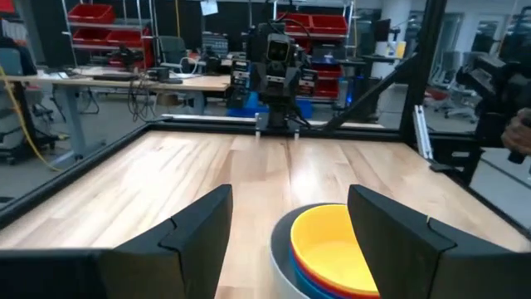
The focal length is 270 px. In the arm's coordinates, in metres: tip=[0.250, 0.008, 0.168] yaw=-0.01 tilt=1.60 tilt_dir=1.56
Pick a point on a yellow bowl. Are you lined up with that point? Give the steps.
Yellow bowl: pixel (327, 250)
Spot straight below the gripper: below the image
Gap right in the image ≈ 0.061 m
Gap up in the image ≈ 0.144 m
Image right, in the arm's axes = (cos(yaw), sin(yaw)) = (cos(-0.01), sin(-0.01)) = (1.000, -0.010)
Image up, in the arm's axes = (-sin(yaw), cos(yaw)) = (0.010, 1.000)
Move = gap right × image right + gap up × image up = 0.061 × (1.000, -0.010) + 0.144 × (0.010, 1.000) = (0.062, 0.143) m
New position = tip + move = (0.250, 0.008) + (0.062, 0.143) = (0.312, 0.151) m
Length of the move = √(0.062² + 0.143²) = 0.156 m
Lined up (within 0.02 m)? 0.156 ≥ 0.02, so no
